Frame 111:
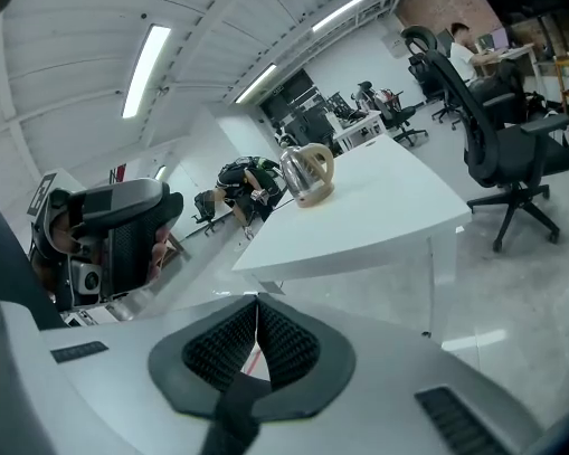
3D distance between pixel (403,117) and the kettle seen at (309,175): 9 feet
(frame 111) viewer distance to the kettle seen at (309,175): 2 feet
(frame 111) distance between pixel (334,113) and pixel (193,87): 9 feet
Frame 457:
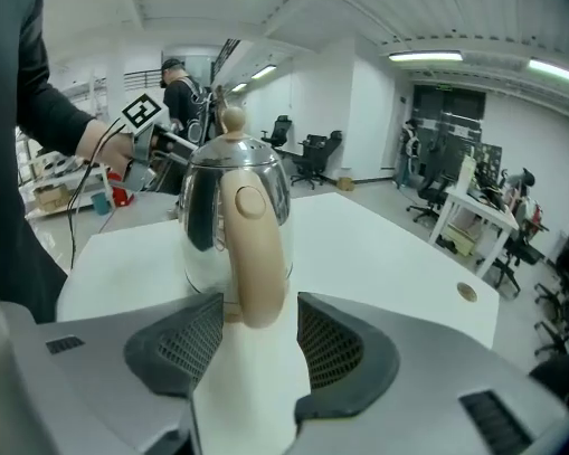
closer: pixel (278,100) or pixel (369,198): pixel (369,198)
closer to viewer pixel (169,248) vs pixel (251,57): pixel (169,248)
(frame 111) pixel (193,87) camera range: 7 feet
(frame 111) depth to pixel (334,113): 6 feet
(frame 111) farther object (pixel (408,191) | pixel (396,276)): pixel (396,276)
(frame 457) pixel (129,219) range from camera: 5 feet
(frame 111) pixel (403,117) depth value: 7 feet
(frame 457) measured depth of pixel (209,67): 17 feet
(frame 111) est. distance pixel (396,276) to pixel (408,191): 3 feet
